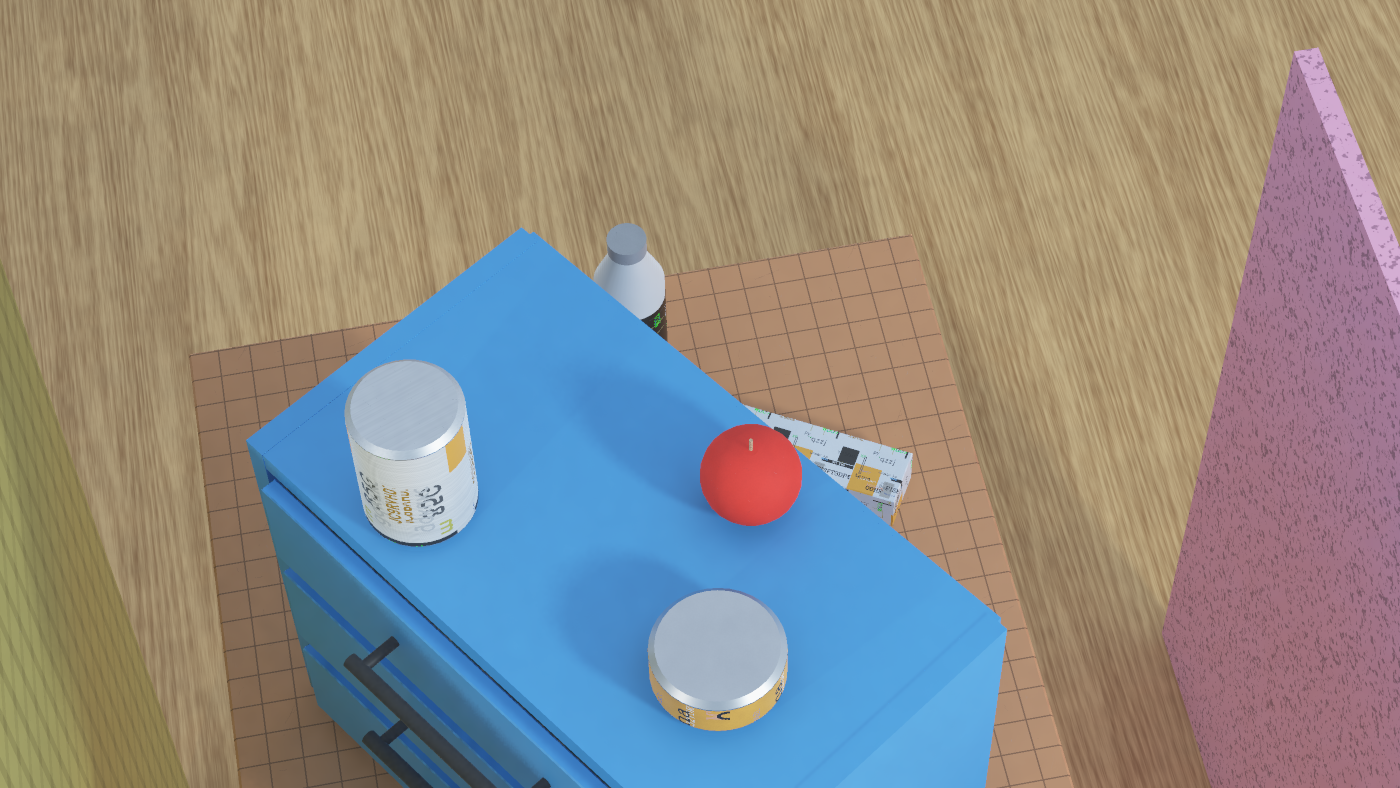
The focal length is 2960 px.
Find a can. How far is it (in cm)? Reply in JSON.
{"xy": [717, 659], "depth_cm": 179.0}
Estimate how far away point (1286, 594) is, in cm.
262.7
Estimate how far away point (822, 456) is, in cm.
226.7
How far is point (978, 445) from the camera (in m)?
3.26
